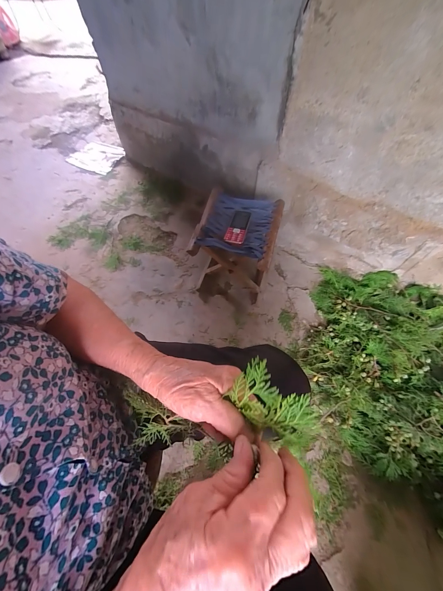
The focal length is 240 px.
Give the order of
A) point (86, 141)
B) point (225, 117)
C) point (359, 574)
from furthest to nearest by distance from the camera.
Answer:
1. point (86, 141)
2. point (225, 117)
3. point (359, 574)

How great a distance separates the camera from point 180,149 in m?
1.062

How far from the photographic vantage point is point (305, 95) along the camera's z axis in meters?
0.677

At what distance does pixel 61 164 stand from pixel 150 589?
1614mm

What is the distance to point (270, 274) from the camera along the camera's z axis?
3.019 feet

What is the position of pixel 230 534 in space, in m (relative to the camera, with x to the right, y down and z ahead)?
(0.005, 0.138, 0.141)

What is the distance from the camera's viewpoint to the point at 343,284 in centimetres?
86.4

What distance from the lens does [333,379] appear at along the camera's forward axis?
0.692 meters

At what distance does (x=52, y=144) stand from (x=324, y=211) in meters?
1.543

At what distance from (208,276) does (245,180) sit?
43.2cm

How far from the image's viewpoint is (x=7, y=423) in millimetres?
178

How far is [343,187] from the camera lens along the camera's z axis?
77.5cm

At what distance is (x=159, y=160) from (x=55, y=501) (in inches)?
51.13

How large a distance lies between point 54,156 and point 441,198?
1.671 meters

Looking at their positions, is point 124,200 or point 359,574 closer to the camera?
point 359,574

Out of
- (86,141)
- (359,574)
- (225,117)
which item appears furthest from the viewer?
(86,141)

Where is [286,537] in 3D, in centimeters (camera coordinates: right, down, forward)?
(4.0, 14.7, 14.9)

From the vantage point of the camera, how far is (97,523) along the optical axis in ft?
0.708

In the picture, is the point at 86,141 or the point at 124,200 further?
the point at 86,141

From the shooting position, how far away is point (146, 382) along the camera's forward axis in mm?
235

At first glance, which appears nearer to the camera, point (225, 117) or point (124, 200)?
point (225, 117)

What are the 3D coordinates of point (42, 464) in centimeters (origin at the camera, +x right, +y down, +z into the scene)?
(-14.0, 13.1, 19.0)

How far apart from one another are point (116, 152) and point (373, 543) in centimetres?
174.8
